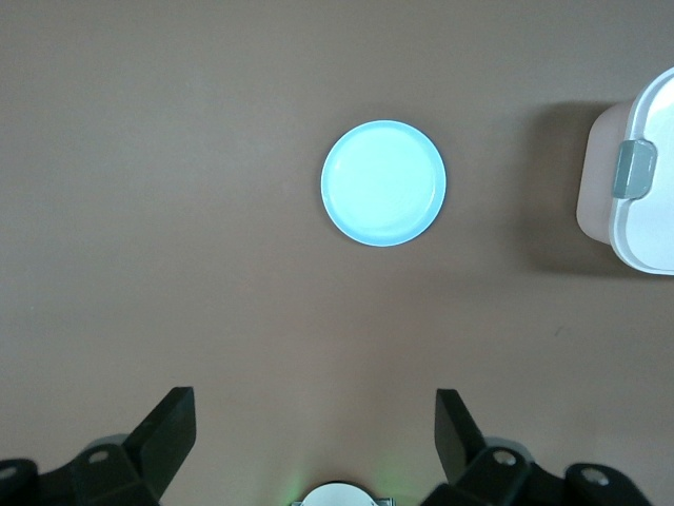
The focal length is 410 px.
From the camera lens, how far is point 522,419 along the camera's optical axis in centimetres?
69.0

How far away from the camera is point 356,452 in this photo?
2.350 feet

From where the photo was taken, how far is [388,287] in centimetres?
65.5

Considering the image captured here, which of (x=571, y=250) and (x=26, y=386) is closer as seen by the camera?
(x=571, y=250)

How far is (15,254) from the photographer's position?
2.195 feet

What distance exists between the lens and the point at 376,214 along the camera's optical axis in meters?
0.625

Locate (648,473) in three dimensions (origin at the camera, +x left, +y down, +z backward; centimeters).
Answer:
(-53.2, 37.3, -70.1)

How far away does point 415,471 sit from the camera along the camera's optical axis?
719 millimetres

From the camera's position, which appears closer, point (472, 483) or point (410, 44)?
point (472, 483)

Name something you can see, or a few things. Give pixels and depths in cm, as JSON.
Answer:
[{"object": "table", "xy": [313, 423], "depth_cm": 70.8}]

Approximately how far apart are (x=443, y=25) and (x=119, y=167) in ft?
1.740

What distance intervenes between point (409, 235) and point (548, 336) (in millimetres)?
286

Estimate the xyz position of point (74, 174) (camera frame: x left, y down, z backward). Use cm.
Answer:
(42.0, -13.1, -63.9)

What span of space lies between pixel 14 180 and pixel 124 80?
0.245 m

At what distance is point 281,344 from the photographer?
26.82 inches

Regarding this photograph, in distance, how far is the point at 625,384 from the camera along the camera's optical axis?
2.199 ft

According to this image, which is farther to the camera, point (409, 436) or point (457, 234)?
point (409, 436)

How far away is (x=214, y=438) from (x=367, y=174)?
0.529 m
